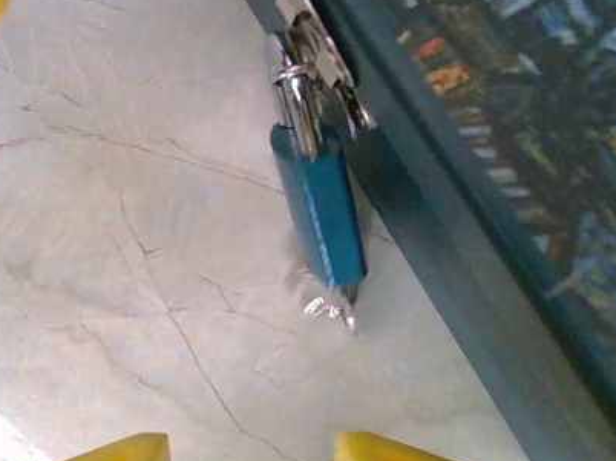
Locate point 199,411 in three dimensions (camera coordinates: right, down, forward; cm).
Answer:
(-2.4, 3.9, 12.9)

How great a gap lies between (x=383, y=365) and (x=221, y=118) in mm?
66

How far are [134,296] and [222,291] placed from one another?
2.1 centimetres

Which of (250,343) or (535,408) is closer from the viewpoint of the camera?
(535,408)

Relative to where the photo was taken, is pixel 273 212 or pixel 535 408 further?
pixel 273 212

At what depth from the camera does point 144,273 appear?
0.135 m

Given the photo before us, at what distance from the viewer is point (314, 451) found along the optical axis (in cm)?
12.6

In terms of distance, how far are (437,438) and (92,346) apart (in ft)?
0.253

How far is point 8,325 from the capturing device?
135 mm

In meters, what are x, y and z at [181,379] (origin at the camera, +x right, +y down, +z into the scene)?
(-0.028, 0.033, 0.130)

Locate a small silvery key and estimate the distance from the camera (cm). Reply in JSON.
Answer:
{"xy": [339, 311], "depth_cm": 13.0}

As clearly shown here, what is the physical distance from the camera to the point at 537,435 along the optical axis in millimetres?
104

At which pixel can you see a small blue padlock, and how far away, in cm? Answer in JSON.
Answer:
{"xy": [319, 209], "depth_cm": 10.4}

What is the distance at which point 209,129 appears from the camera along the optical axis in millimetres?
140

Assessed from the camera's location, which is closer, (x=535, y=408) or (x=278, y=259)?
(x=535, y=408)

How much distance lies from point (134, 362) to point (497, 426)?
3.05 inches

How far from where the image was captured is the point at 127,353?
132 millimetres

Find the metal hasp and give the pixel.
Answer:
[299, 8]

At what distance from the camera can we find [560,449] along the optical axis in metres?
0.094

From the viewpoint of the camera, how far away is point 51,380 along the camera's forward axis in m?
0.132
